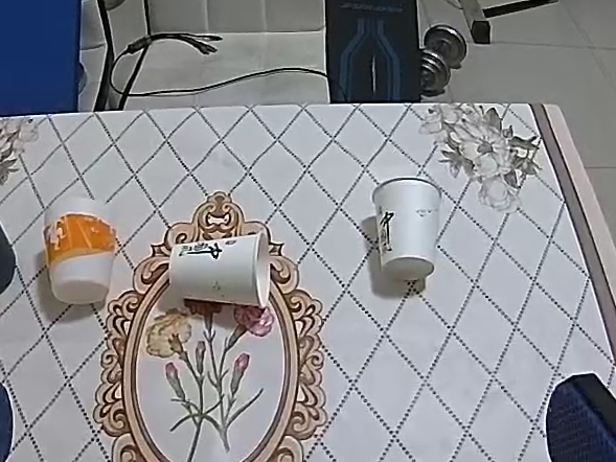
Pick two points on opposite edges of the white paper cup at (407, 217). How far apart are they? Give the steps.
Actual size ~ 10.3 cm
Endpoints: (407, 178), (407, 279)
Size in the image = 279 - 178 = 101 px
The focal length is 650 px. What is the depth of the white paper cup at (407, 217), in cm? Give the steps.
Distance = focal length * actual size / size in the image = 650 * 10.3 / 101 = 66.3 cm
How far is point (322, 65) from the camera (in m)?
1.357
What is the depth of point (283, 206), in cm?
72.3
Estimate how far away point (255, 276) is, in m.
0.594
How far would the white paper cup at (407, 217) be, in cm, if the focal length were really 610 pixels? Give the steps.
Distance = focal length * actual size / size in the image = 610 * 10.3 / 101 = 62.2 cm
